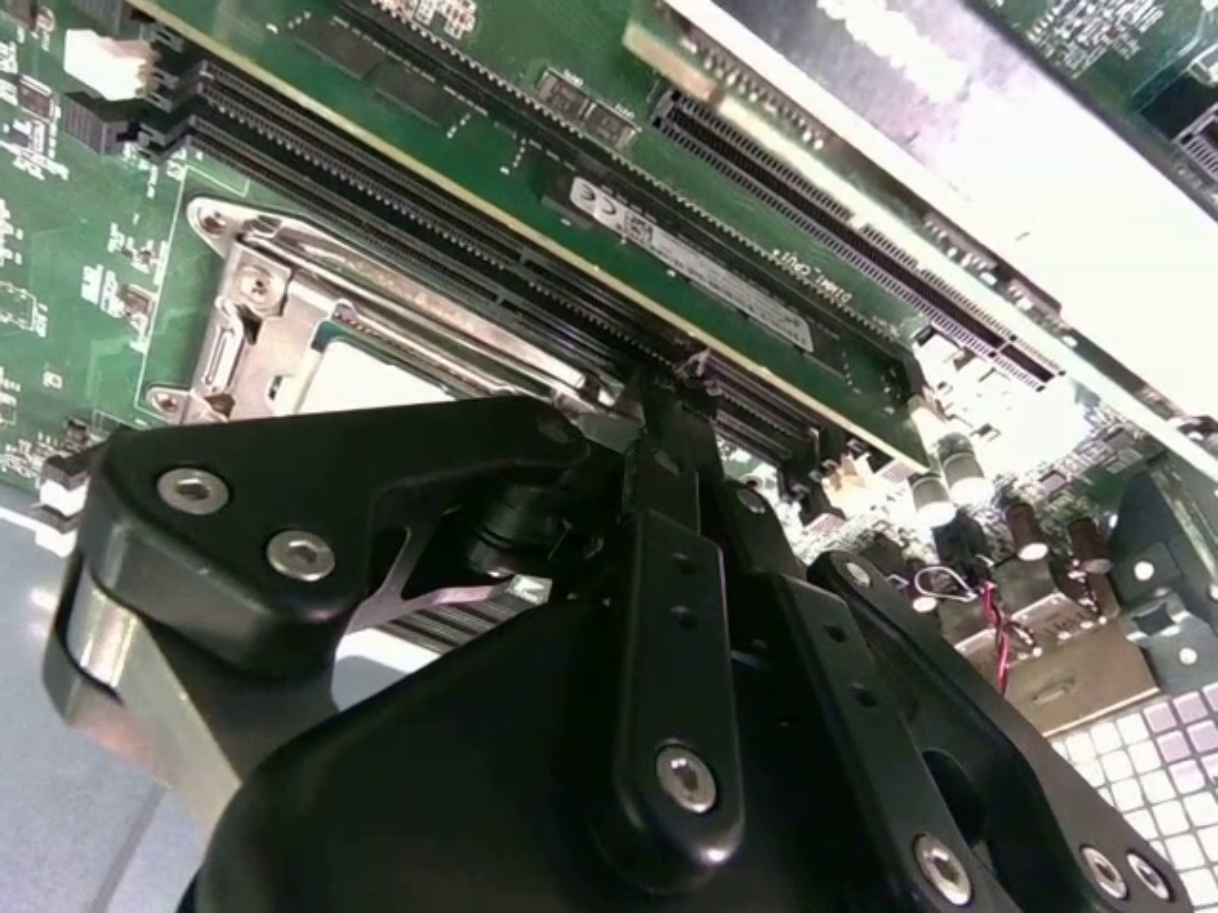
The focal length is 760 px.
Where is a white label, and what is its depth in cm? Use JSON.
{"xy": [590, 198], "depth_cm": 11.5}
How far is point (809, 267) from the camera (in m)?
0.139
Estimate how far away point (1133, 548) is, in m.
0.173
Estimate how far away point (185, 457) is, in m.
0.075
